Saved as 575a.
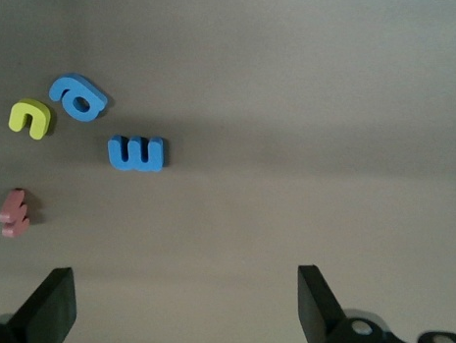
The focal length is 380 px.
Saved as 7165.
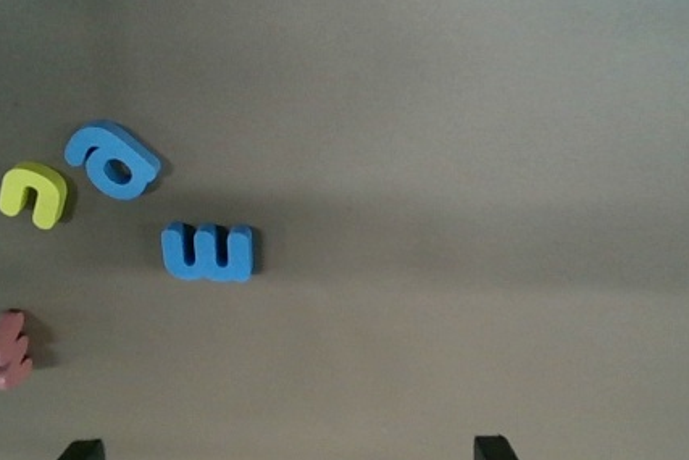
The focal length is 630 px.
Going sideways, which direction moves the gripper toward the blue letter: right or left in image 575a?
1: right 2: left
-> 2
